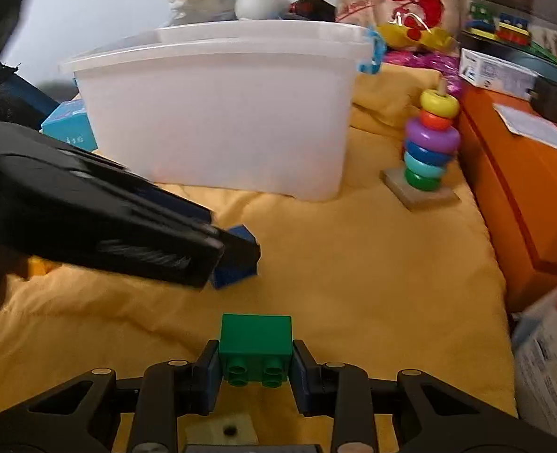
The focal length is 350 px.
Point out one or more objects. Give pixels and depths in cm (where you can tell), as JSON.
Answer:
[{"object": "bin", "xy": [222, 112], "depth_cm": 26.2}, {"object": "teal box", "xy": [70, 126], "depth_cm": 36.2}, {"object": "blue brick", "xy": [237, 274]}, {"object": "cloth", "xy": [353, 281], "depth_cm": 22.3}, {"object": "green brick", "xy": [256, 344], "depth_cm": 12.4}]

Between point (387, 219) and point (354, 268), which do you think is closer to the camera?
point (354, 268)

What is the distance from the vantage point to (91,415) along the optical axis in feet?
0.19

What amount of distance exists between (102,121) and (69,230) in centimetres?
24.3

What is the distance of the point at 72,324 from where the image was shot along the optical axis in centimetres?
19.3

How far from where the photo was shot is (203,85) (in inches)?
9.76

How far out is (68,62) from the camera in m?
0.24

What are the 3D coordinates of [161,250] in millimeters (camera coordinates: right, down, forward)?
(-40, 8, 115)

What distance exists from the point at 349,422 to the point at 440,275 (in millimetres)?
188

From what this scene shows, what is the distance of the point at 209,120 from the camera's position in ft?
0.89

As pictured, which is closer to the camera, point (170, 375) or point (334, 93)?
point (170, 375)

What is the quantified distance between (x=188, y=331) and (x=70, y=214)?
122 mm

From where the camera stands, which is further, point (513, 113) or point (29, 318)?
point (513, 113)

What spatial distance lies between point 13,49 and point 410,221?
1.23 meters

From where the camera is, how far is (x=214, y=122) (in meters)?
0.27

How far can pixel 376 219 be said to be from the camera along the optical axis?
27.9cm

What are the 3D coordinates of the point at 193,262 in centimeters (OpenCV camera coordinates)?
(-3.2, 1.3, 12.7)

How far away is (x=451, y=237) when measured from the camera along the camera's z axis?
258 millimetres
